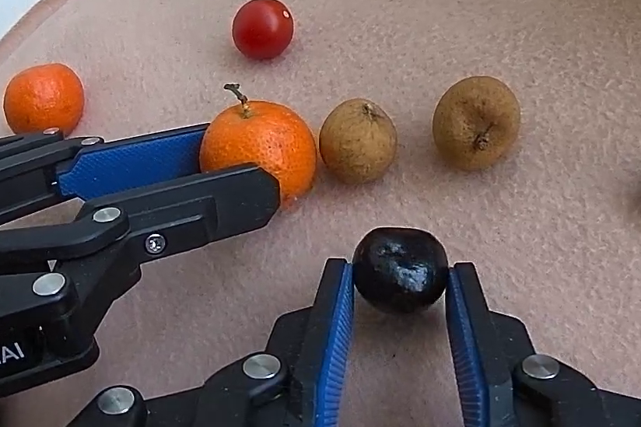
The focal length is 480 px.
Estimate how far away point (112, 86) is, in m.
0.194
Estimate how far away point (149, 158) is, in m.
0.143
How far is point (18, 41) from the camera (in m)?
0.231
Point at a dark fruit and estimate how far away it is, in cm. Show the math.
Location: (401, 271)
Edge pixels: (353, 270), (447, 270)
Size in pixels = 447 - 353 = 94 px
Actual size ≈ 2.4 cm
Depth = focal length × actual size / size in pixels = 480 × 2.4 / 94 = 12.3 cm
